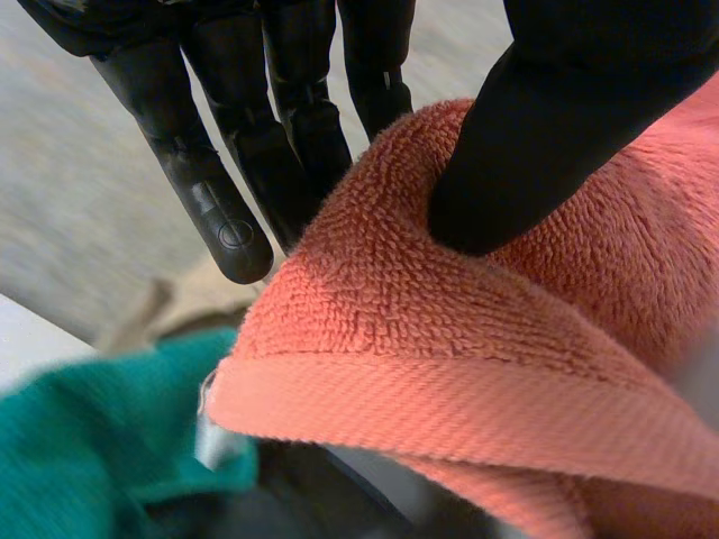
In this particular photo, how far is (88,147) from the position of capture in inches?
21.44

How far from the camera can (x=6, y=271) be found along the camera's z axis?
1.854 ft

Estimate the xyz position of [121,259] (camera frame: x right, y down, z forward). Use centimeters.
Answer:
(-31.8, -1.8, 58.4)

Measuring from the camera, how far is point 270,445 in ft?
0.903

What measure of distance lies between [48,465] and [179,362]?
0.105 m

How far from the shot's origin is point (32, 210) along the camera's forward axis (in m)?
0.553

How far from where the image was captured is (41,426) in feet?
0.659

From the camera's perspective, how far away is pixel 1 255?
0.560 metres

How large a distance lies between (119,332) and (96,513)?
265mm

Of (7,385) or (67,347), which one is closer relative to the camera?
(7,385)

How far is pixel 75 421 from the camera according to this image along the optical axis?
224 millimetres

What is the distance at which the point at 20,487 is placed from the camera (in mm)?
172

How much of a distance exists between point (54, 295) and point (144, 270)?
0.121m

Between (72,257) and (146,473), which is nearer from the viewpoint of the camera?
(146,473)

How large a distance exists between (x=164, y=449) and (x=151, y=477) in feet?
0.061

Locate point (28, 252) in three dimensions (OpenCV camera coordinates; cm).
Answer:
(-42.9, -2.7, 56.4)

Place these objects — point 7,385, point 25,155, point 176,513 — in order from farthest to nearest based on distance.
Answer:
point 25,155 > point 7,385 > point 176,513

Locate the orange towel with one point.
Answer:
(472, 372)
